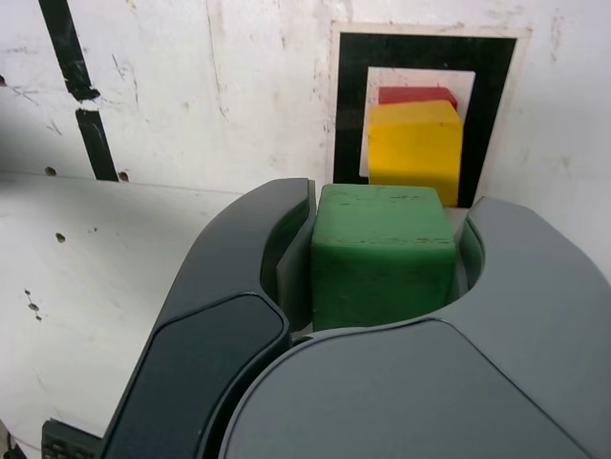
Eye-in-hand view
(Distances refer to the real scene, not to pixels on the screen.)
Q: How much distance lies between point [249, 80] and point [137, 103], point to point?
A: 8.4 cm
Q: I want the one farther from the camera, point [189, 182] or point [249, 80].
A: point [189, 182]
Q: Estimate depth: point [55, 397].
A: 48.7 cm
Q: Which has the lower depth value, point [119, 214] or point [454, 145]?
A: point [454, 145]
